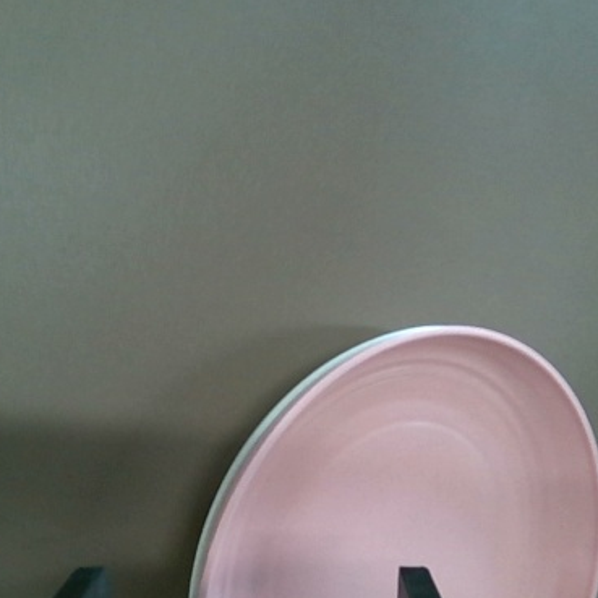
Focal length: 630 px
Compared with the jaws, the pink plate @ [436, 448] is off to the right.
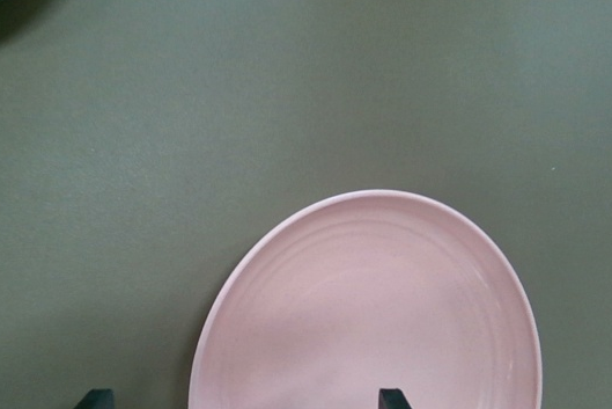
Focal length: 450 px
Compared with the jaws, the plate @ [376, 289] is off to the right.
